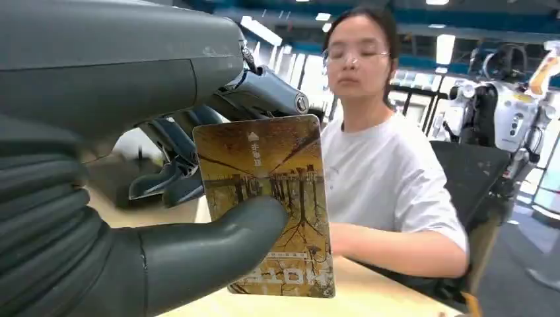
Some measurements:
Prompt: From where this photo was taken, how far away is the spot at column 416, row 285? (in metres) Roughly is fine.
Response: Somewhere near 0.52 m.

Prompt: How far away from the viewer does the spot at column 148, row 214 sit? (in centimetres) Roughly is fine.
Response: That's 47 cm.

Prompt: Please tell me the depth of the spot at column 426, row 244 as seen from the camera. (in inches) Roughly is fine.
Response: Depth: 19 in.

